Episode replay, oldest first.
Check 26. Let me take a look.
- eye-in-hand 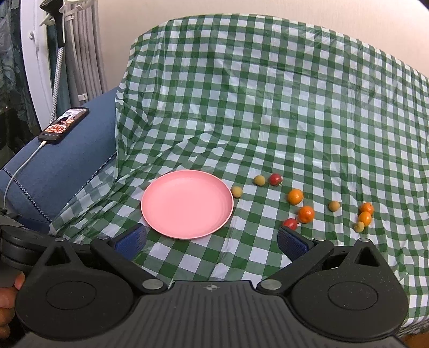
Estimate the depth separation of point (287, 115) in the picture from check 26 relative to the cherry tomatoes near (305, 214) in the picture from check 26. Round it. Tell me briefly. 0.21 m behind.
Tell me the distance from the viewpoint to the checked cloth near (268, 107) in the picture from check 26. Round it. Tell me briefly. Close to 0.61 m.
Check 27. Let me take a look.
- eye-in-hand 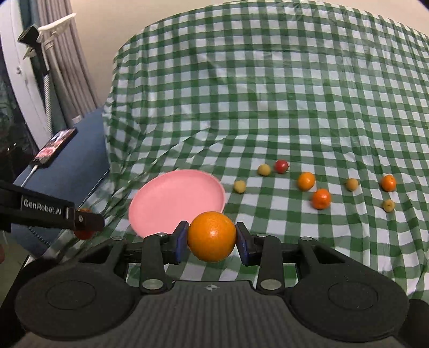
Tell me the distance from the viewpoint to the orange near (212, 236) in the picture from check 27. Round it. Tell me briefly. 0.12 m.
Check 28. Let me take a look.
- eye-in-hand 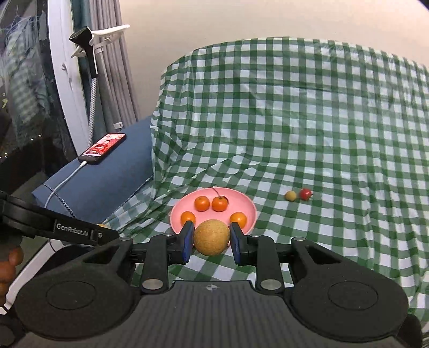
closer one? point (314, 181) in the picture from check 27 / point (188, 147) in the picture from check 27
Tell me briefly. Point (314, 181) in the picture from check 27 is the nearer one.
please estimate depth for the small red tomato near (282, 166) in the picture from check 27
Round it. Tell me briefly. Depth: 0.43 m.
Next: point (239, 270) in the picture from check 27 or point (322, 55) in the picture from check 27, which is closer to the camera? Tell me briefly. Point (239, 270) in the picture from check 27 is nearer.
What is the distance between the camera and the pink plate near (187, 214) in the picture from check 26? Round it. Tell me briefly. Its depth is about 0.42 m.
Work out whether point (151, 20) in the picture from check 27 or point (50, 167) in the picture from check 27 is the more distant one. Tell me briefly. That's point (151, 20) in the picture from check 27.
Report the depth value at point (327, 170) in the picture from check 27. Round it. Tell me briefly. The depth is 0.42 m.
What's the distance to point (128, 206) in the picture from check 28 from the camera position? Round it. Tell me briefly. Its depth is about 0.49 m.
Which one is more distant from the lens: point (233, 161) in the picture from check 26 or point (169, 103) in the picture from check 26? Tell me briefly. Looks like point (169, 103) in the picture from check 26.
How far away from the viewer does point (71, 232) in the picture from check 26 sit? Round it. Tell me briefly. Depth: 0.33 m.
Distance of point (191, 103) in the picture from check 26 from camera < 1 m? yes
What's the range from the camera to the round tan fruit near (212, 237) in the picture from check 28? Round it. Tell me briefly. 0.12 m or so.
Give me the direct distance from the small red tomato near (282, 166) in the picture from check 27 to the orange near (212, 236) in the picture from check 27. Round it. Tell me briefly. It comes to 0.36 m.
